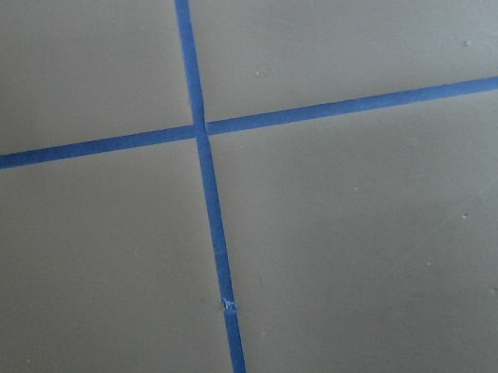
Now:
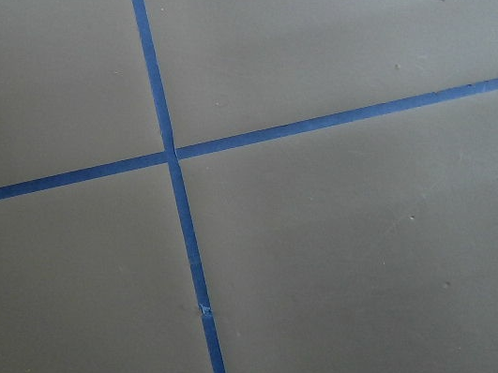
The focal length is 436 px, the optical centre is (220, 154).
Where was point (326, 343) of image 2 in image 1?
[358, 346]
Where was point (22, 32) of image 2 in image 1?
out of view
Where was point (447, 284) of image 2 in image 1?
[495, 290]
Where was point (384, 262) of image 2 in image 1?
[430, 263]
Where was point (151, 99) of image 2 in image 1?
[181, 63]
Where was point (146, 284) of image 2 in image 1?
[165, 272]
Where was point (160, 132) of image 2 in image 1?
[190, 102]
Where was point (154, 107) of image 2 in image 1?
[183, 72]
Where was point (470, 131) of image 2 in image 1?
out of view
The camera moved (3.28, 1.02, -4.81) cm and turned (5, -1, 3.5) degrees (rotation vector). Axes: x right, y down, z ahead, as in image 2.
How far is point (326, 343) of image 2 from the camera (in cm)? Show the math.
Match in image 1: (358, 346)
Lens distortion: small
Corrected for the turn = (358, 346) rotated by (-5, 1, -3.5) degrees = (386, 385)
Shift in x = 386 − 326 = 60 px
Pixels from centre = 386 − 220 = 166 px
Depth = (focal length × move right − pixels from centre × move ahead) / shift = (436 × 3.28 − 166 × (-4.81)) / 60 = (1430.08 − (-798.46)) / 60 = 2228.54 / 60 = 37.1 cm
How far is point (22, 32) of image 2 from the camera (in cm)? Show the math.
Match in image 1: out of view, so can't triangulate
Depth by eye ≈ 37.1 cm
